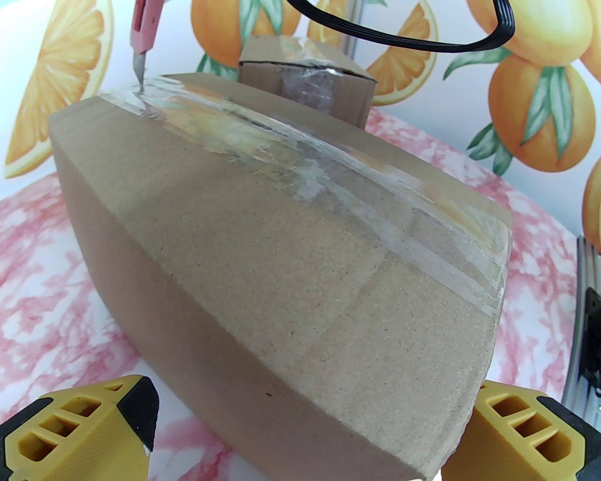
Operator: how far away is the spot at pixel (349, 69) from the camera in this shot
Robot: about 25.9 centimetres
Operator: How far are the pink utility knife @ (140, 27) and the spot at pixel (188, 41) from each other?
Robot: about 41.2 centimetres
Operator: In this picture, how far from the camera is the pink utility knife @ (140, 27)?
Robot: about 12.5 centimetres
Operator: How far away does the spot at pixel (496, 138) sit from the point where this was shot?
Robot: about 55.8 centimetres
Operator: camera to the spot at pixel (383, 10) distance pls
Robot: about 59.2 centimetres
